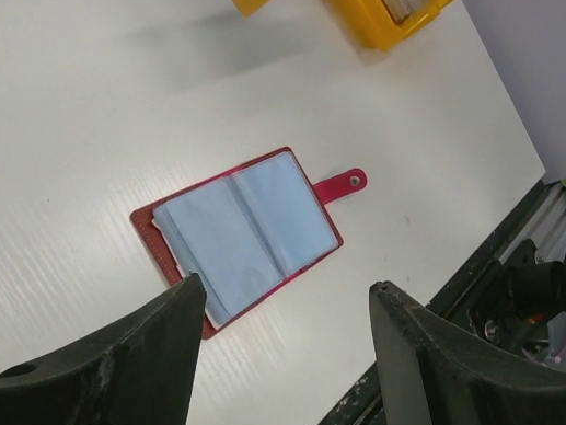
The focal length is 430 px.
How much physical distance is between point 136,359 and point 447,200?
487mm

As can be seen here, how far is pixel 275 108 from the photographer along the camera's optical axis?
403 millimetres

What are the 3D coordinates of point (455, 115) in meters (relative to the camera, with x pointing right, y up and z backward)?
(0.239, 0.134, -0.586)

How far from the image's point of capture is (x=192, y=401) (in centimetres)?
28.6

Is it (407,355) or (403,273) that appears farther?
(403,273)

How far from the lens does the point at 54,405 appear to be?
0.062 m

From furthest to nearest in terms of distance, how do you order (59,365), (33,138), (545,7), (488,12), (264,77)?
(488,12)
(545,7)
(264,77)
(33,138)
(59,365)

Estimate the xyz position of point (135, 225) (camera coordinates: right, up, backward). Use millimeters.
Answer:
(-101, -9, -300)

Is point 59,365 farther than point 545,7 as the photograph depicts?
No

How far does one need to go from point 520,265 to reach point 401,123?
25.5 centimetres

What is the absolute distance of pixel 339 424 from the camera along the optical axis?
34.5 centimetres

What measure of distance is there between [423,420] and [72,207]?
0.863 ft

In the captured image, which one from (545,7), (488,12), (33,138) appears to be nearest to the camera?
(33,138)

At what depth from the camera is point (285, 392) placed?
325 millimetres

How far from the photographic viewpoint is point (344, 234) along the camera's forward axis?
40.6 centimetres

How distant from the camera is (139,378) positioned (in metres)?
0.092

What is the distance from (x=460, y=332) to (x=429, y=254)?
0.397 meters

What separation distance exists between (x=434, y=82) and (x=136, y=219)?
448 millimetres

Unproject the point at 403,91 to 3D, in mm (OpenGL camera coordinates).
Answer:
(149, 149, -529)

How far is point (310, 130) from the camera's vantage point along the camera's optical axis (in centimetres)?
42.1

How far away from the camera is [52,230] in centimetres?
27.2

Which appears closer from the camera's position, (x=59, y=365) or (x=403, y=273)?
(x=59, y=365)

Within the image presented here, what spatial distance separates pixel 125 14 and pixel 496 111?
552mm
